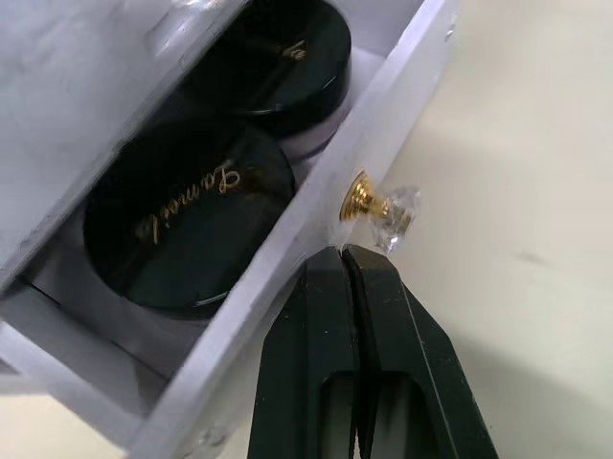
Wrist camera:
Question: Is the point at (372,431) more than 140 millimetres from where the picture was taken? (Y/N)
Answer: N.

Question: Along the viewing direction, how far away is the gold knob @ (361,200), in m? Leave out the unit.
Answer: 0.094

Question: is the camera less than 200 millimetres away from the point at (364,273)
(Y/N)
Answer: Y.

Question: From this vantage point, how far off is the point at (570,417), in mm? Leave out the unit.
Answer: 98

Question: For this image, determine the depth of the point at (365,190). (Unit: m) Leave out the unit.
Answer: 0.095

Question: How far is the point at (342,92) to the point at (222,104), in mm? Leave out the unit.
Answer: 36

